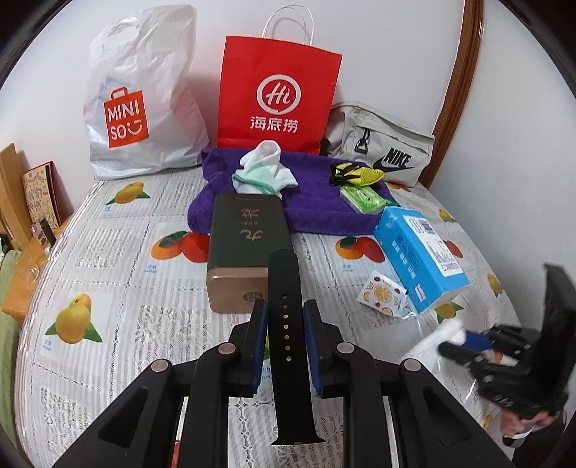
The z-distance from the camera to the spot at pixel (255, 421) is 141 millimeters.
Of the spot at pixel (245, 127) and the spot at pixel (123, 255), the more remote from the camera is the spot at pixel (245, 127).
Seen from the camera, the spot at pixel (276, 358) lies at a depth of 93 millimeters.
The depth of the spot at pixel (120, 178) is 334 millimeters.
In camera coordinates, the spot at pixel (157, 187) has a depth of 330 millimeters.
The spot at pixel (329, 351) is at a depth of 73 millimeters.
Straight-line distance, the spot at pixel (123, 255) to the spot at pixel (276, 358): 243 millimeters.
